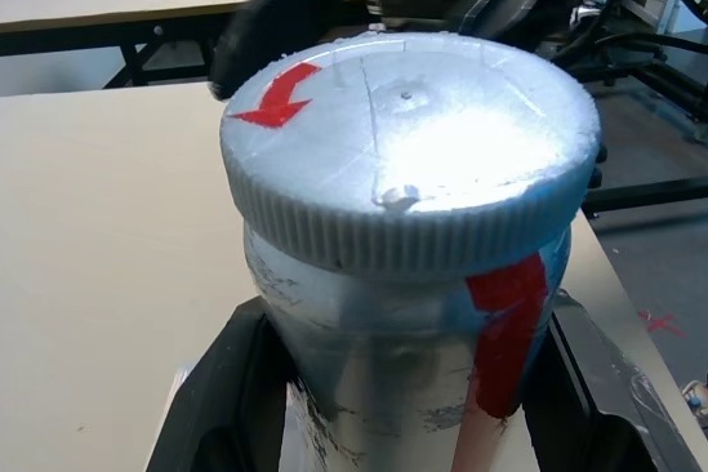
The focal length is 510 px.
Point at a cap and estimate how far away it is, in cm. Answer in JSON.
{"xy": [418, 156], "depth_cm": 7.3}
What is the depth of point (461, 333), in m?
0.084
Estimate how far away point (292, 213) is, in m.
0.071
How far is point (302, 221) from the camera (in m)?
0.071
